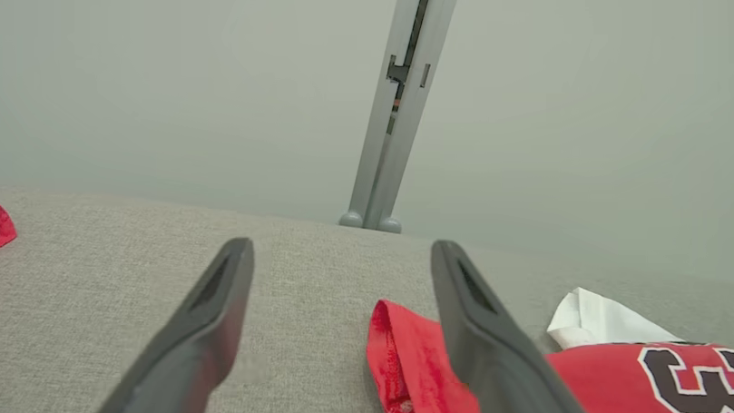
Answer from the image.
Query: The spot at pixel column 92, row 386 is further than the spot at pixel column 529, row 395 by how much (millimeters)?
Result: 135 mm
Query: The grey post seen at column 400, row 73 is further than the spot at pixel column 118, row 301 by how much (millimeters)?
Result: 420 mm
Query: The spot at pixel column 680, row 9 is further than the spot at pixel column 708, row 381 by how much (millimeters)?
Result: 459 mm
Query: distance from camera to the spot at pixel column 192, row 147 (millimeters)?
Result: 668 mm
Query: Roughly how far is the spot at pixel column 350, row 93 from the grey post seen at column 400, row 73 in the actual scene (millimeters)?
Result: 79 mm
Query: Estimate the distance between the camera and the spot at pixel column 350, row 93. Use millimeters.
Result: 676 mm
Query: I'm wondering how far the spot at pixel column 708, row 381 is from the spot at pixel column 192, row 147. Use millimeters.
Result: 646 mm
Query: What's the as-the-crow-flies distance from the spot at pixel column 92, row 386 to the spot at pixel column 680, row 9 (millimeters)?
Result: 874 mm
